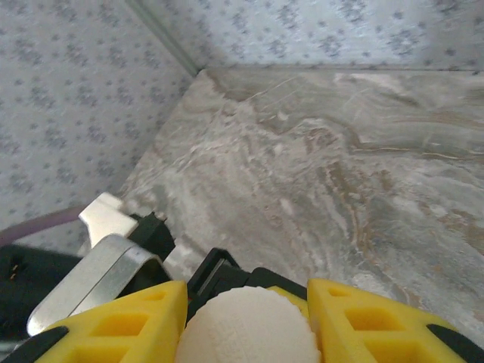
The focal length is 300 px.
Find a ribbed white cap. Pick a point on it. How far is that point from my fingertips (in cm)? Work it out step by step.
Where the fingertips would meet: at (246, 293), depth ≈ 9.3 cm
Ribbed white cap: at (246, 329), depth ≈ 7.5 cm
Ahead = object depth - fingertip depth = 7.5 - 9.3 = -1.8 cm
Right of the fingertips ≈ 0.0 cm
Down from the fingertips ≈ 0.2 cm
Distance = √(ahead² + right² + down²) = √((-1.8)² + 0.0² + 0.2²) = 1.8 cm
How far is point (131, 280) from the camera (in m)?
0.102
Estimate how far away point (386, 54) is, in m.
0.452
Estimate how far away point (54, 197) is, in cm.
66.9
